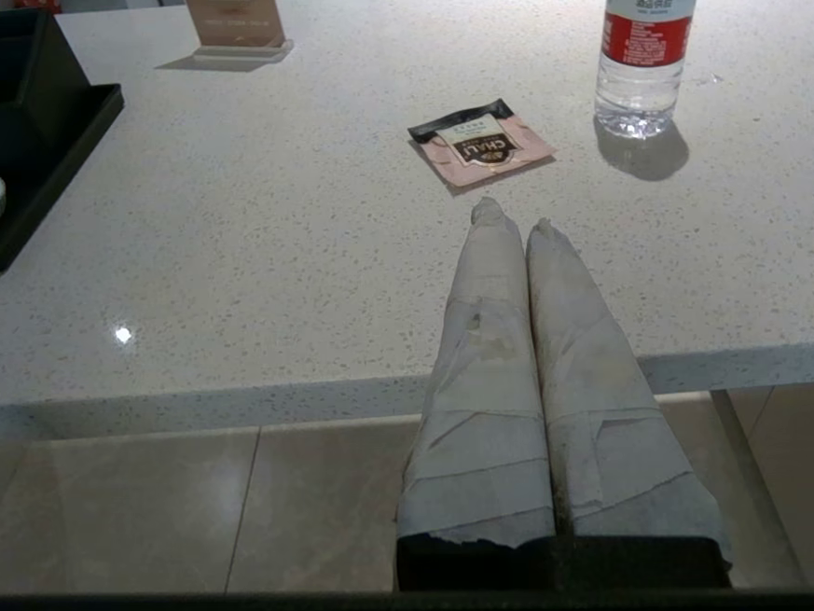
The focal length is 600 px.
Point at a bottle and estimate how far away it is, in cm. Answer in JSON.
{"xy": [644, 14], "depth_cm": 41.6}
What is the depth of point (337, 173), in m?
0.470
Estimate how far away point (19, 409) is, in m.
0.333
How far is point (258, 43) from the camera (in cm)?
62.9
